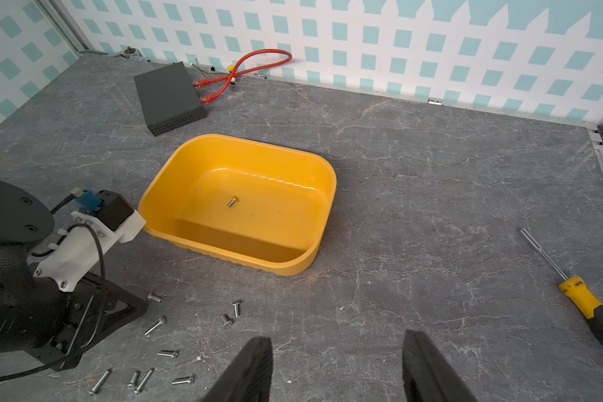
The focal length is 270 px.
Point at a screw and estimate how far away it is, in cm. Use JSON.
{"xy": [94, 391], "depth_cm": 30.3}
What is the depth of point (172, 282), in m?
0.37
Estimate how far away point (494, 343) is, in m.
0.33
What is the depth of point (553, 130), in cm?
51.8
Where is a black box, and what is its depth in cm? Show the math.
Position in the image: (170, 100)
Edge pixels: (142, 107), (193, 87)
Size in the image = √((193 − 142)² + (107 − 87)²) = 55 px
True size ≈ 10.0 cm
Depth = focal length × true size / size in the image = 270 × 10.0 / 55 = 49.1 cm
